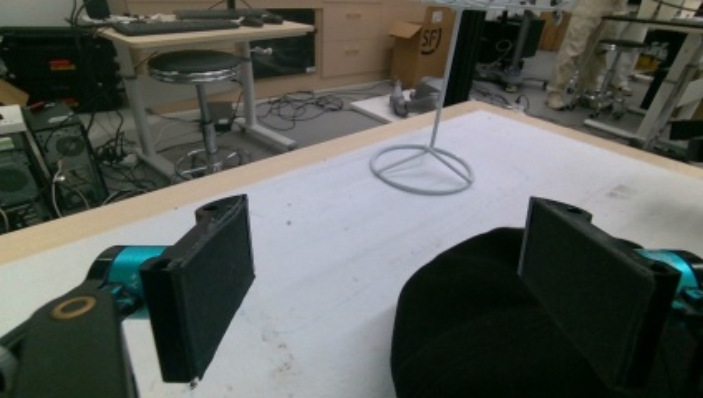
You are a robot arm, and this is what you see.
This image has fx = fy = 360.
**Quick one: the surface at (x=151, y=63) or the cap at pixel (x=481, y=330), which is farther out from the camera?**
The surface at (x=151, y=63).

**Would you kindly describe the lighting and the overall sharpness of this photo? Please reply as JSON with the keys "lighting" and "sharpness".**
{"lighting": "indoor, fairly even", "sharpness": "somewhat soft"}

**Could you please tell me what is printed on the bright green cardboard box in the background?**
The box is brown; it reads "SF".

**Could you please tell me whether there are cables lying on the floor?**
Yes, there are.

